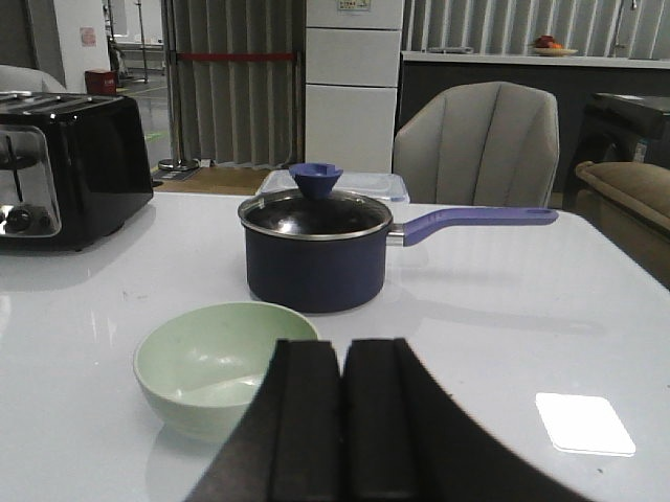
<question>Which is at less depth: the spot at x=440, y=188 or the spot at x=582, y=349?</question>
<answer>spot at x=582, y=349</answer>
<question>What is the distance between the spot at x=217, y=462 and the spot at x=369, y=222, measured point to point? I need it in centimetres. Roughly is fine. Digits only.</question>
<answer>49</answer>
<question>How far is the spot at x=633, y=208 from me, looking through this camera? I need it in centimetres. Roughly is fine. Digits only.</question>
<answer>148</answer>
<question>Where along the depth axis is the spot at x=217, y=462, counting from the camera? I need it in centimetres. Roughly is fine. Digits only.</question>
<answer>8</answer>
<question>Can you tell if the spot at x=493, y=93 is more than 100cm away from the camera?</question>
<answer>yes</answer>
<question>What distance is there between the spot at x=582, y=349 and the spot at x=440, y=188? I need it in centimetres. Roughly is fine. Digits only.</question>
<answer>121</answer>
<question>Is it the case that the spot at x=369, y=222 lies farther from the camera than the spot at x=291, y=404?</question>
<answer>yes</answer>
